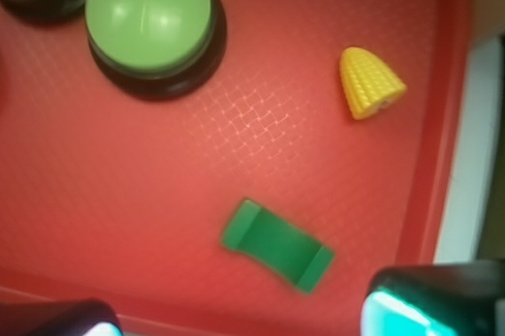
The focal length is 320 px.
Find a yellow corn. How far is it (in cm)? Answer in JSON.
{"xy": [368, 81], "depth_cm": 18.5}
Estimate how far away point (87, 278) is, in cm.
20.6
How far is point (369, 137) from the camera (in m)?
0.208
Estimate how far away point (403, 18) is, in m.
0.208
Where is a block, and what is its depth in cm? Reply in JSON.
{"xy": [276, 244], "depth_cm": 19.7}
